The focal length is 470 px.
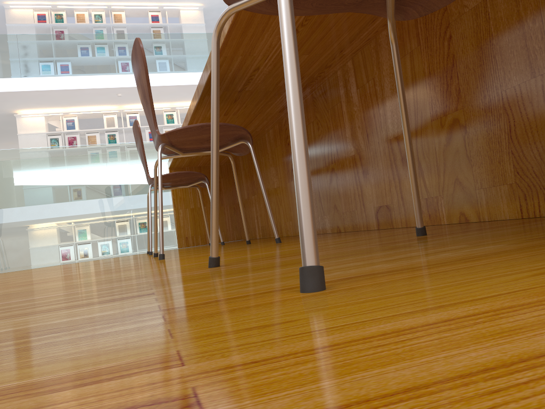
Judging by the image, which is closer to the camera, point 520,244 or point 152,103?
point 520,244

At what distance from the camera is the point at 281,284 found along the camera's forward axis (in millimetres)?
372

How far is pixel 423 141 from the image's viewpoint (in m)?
1.21

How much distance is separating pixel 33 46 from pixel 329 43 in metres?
7.83

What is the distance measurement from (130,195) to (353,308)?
10.3 feet

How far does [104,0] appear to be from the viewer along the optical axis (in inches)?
351

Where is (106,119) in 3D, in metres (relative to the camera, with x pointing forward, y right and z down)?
(8.99, -3.16, -1.63)

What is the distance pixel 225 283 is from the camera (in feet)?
1.44

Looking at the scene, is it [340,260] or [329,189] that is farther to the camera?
[329,189]

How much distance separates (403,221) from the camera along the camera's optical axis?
53.0 inches

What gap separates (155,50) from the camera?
326 inches

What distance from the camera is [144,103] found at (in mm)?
1563

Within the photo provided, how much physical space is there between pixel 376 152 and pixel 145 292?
111 centimetres

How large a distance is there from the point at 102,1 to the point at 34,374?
399 inches

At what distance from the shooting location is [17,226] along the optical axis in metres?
2.96

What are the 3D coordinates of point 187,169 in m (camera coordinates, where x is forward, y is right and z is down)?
(3.30, -0.60, -0.25)

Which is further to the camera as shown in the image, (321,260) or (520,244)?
(321,260)

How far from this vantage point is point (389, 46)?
131cm

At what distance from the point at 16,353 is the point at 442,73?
1.10 metres

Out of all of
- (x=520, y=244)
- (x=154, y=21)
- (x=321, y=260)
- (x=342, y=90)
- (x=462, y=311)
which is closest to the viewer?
(x=462, y=311)

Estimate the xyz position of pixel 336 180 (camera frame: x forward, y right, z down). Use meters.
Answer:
(1.75, 0.24, -0.09)

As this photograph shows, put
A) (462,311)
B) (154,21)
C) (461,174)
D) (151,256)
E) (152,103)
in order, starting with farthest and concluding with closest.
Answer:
(154,21) → (151,256) → (152,103) → (461,174) → (462,311)

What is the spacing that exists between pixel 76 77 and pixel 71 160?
210 inches
